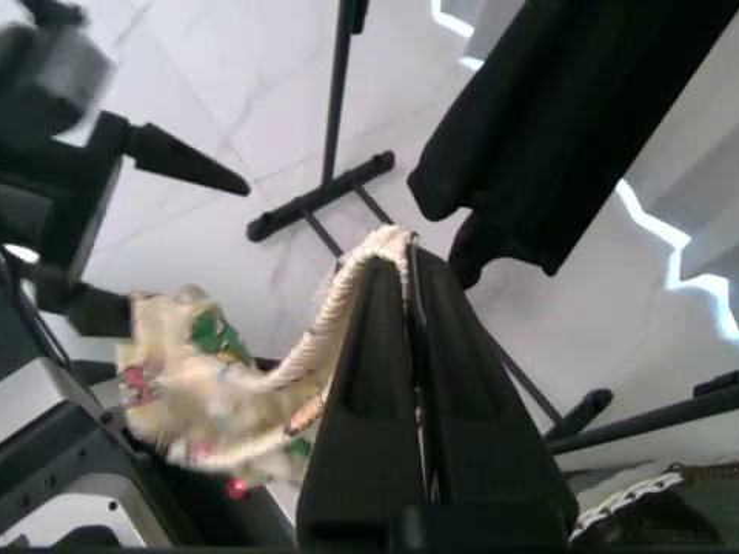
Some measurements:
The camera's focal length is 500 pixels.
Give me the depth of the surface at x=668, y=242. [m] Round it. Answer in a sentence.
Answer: As far as I can tell, the surface at x=668, y=242 is 1.2 meters from the camera.
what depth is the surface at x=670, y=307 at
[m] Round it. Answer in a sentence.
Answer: From the lens, the surface at x=670, y=307 is about 1.2 meters away.
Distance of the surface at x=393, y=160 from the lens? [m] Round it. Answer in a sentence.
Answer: The surface at x=393, y=160 appears at a camera distance of 1.2 meters.
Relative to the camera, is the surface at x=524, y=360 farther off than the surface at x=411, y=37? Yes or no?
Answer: no
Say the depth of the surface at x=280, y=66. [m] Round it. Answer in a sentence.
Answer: The surface at x=280, y=66 appears at a camera distance of 1.3 meters.
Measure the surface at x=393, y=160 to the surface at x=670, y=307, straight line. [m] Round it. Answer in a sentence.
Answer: Taking depth into account, the surface at x=393, y=160 and the surface at x=670, y=307 are 0.7 meters apart.
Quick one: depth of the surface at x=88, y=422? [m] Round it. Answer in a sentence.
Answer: Along the camera's viewing axis, the surface at x=88, y=422 is 0.4 meters out.
